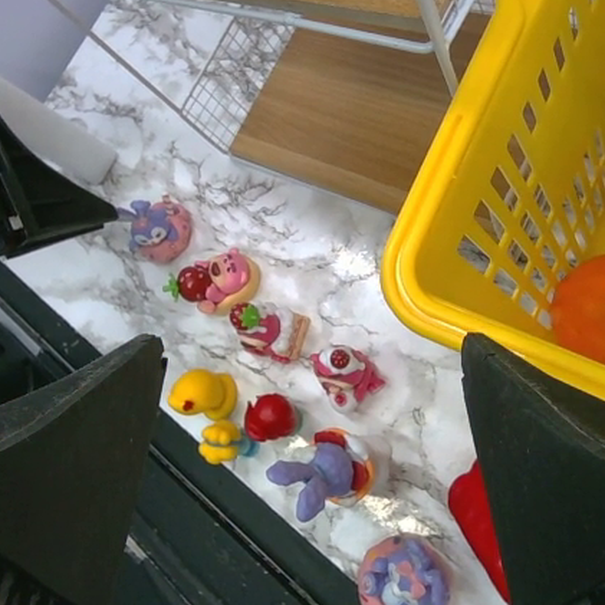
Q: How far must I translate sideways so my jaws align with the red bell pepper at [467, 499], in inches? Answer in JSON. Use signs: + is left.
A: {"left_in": -3.5}
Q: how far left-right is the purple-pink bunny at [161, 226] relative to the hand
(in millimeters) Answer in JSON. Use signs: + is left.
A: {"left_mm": 152}
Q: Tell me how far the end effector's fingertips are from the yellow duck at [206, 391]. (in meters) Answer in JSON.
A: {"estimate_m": 0.319}
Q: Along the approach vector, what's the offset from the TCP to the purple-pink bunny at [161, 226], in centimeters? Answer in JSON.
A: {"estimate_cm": 29.4}
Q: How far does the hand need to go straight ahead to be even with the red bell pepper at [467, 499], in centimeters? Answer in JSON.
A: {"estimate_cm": 3.2}
